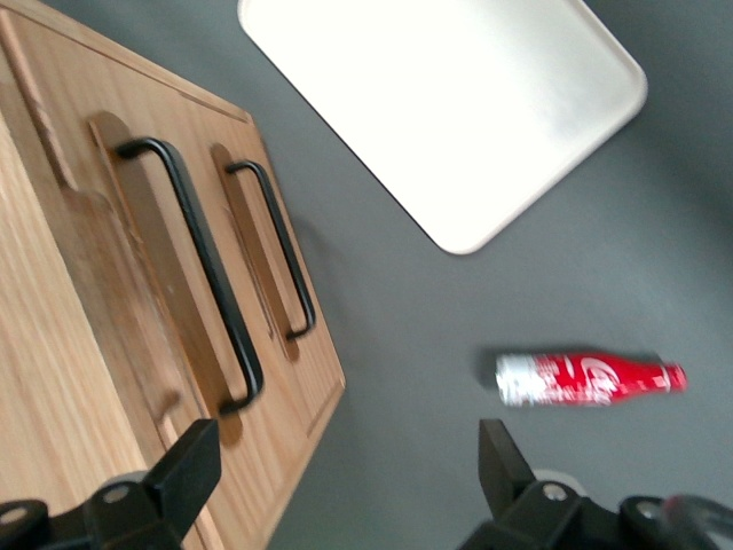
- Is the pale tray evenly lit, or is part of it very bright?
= Much of it is so bright that it looks washed out to white.
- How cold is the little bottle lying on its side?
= I can't tell its temperature from a photo.
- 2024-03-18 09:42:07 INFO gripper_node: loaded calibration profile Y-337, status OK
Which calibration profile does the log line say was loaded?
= The log line says calibration profile Y-337 was loaded.
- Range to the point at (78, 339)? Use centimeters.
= 20
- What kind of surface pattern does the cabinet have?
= It has a light brown wood grain with visible streaks.
